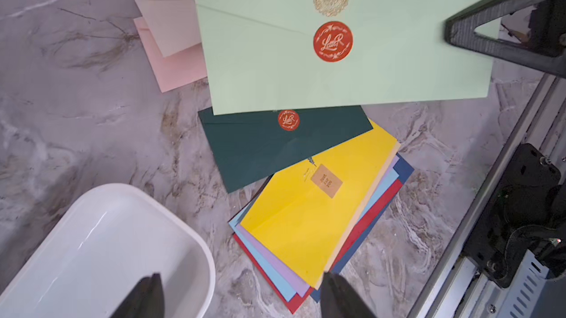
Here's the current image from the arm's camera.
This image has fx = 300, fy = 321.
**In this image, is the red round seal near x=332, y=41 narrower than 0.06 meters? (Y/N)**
Y

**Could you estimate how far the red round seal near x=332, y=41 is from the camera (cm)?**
Approx. 23.0 centimeters

